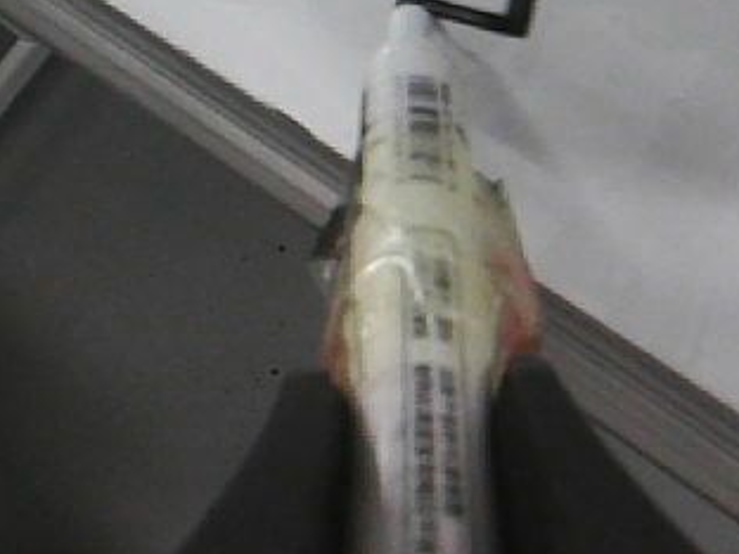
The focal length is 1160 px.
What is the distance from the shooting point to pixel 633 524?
0.281 feet

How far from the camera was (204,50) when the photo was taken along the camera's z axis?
21.9cm

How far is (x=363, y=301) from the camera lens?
0.120 metres

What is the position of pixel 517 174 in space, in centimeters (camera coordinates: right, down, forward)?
(2.4, -1.7, 18.5)

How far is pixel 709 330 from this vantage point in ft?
0.592

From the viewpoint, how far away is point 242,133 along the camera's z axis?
0.740 ft

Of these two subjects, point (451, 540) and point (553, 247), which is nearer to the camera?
point (451, 540)

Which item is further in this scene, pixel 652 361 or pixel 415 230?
pixel 652 361

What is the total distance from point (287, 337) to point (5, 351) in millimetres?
279

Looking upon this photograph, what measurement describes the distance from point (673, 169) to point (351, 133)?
6.4 cm

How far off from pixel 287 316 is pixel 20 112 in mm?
361

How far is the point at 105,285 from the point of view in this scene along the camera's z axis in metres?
1.134

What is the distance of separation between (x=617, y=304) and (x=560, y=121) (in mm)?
36

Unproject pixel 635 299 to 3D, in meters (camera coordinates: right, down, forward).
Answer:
(0.043, 0.004, 0.187)

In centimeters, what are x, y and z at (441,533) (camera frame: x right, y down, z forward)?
(0.6, 2.1, 9.7)

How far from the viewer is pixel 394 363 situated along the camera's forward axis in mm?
112

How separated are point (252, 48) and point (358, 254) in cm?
9.2

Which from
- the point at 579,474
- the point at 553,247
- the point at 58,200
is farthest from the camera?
the point at 58,200

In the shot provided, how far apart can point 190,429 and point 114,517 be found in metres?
0.099

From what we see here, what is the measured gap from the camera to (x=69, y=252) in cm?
115.0

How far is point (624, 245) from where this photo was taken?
0.180 metres

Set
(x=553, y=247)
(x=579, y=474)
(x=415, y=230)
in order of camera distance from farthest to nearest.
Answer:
(x=553, y=247)
(x=415, y=230)
(x=579, y=474)

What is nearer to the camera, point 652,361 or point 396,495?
point 396,495
